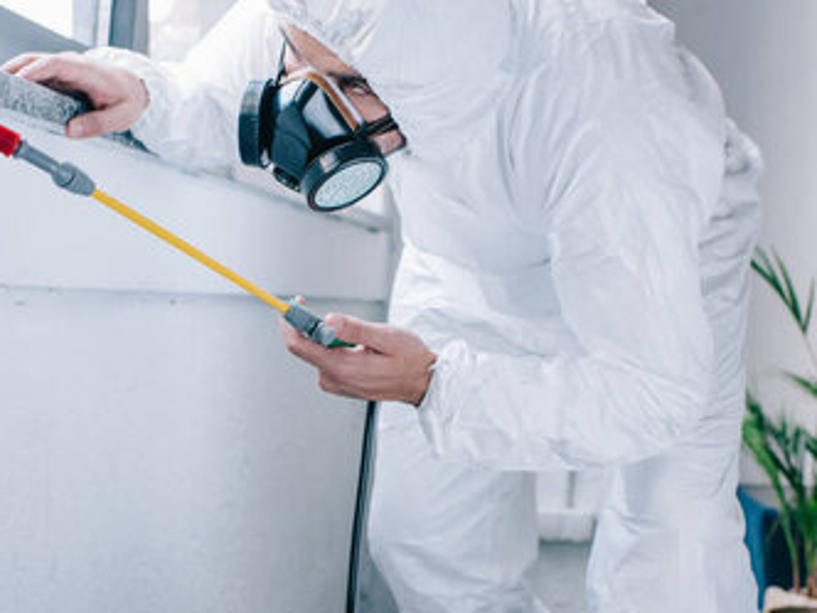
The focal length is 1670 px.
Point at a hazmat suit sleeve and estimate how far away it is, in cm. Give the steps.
Location: (601, 286)
Endpoints: (547, 464), (660, 80)
Apparent size = √((660 - 547)² + (464 - 80)²) = 400 px
True size ≈ 39.2 cm
Distance from the camera = focal length · true size / apparent size = 1670 · 39.2 / 400 = 163.7 cm
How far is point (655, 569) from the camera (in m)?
1.825
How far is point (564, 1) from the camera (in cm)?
172.8
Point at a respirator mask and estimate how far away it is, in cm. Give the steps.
Location: (311, 139)
Endpoints: (247, 89), (375, 188)
Apparent size = √((375 - 247)² + (188 - 89)²) = 162 px
True size ≈ 15.9 cm
Distance from the camera = focal length · true size / apparent size = 1670 · 15.9 / 162 = 163.9 cm
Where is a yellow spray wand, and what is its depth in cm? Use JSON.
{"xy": [129, 212], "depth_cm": 152.7}
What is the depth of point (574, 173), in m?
1.632
